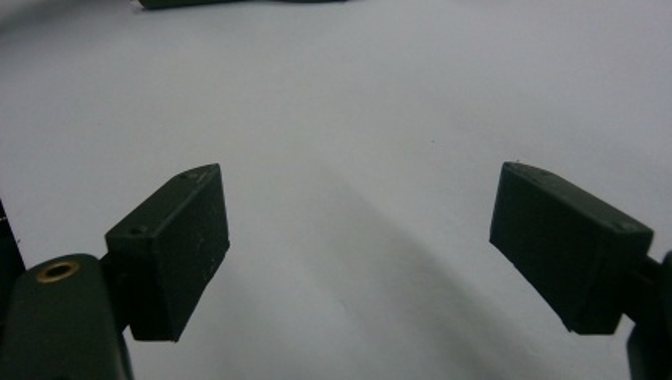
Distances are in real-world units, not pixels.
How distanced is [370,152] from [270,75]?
0.295ft

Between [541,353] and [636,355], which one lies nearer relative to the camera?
[636,355]

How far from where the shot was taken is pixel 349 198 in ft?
0.526

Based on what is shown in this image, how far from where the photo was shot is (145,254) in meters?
0.067

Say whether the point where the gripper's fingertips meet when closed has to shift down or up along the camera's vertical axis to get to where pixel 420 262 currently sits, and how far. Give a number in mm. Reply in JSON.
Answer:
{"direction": "down", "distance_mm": 23}

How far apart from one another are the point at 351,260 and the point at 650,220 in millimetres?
116

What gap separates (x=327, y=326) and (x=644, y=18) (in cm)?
22.9

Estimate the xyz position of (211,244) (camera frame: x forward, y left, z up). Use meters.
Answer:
(0.091, 0.033, -0.015)

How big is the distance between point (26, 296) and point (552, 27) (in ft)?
0.812

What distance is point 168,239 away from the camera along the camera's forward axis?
71 mm

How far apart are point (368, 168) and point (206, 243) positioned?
0.314 ft

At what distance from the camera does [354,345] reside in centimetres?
12.7

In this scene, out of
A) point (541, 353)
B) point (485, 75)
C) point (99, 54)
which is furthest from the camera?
point (99, 54)

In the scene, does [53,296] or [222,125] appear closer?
[53,296]

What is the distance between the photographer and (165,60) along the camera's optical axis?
0.243m

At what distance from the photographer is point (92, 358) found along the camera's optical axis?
0.049 meters

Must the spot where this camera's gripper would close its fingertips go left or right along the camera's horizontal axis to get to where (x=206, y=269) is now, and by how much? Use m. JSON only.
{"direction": "left", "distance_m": 0.042}

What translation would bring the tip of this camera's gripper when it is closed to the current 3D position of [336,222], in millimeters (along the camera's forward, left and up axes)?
(43, 8, -8)

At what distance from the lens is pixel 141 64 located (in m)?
0.247

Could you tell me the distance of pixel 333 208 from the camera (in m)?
0.159

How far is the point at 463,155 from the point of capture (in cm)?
16.1

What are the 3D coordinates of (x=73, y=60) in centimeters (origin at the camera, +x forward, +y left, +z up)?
(26.4, 20.2, 9.9)

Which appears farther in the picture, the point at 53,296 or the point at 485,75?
the point at 485,75

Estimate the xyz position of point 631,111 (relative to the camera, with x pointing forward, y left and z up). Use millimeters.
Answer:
(156, -136, 36)

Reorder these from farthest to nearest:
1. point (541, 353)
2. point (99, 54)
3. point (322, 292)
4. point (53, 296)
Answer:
point (99, 54)
point (322, 292)
point (541, 353)
point (53, 296)

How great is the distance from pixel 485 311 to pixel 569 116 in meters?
0.103

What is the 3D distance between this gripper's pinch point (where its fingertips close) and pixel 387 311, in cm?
4.6
